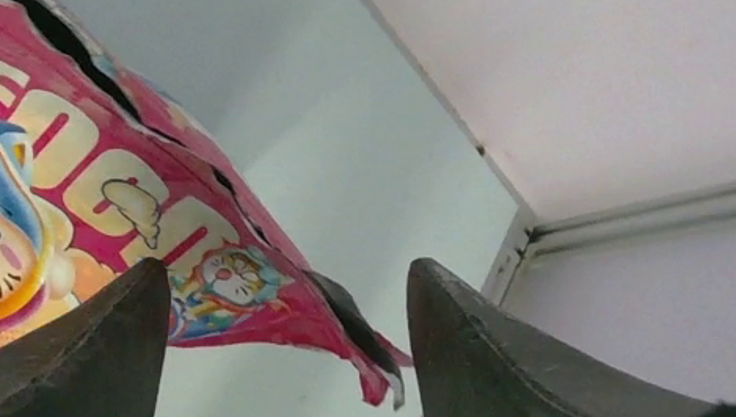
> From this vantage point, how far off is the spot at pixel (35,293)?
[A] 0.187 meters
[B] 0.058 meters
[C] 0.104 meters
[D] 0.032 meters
A
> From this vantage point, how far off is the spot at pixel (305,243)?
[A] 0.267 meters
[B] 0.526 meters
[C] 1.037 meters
B
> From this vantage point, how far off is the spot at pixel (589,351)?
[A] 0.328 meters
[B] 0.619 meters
B
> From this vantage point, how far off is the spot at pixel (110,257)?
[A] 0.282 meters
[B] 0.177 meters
B
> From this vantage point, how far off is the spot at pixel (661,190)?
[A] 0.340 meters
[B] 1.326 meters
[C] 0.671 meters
C
